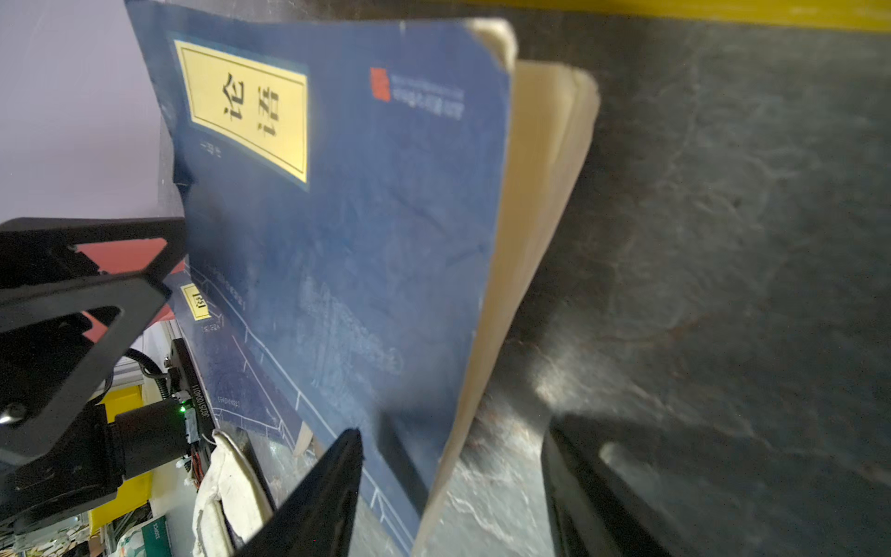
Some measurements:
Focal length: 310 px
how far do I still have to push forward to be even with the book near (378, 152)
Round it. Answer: ~0.02 metres
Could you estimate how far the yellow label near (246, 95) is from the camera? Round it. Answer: ~0.11 metres
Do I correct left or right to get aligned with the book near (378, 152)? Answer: left
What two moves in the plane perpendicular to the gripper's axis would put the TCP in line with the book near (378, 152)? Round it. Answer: left: 0.02 metres, up: 0.08 metres
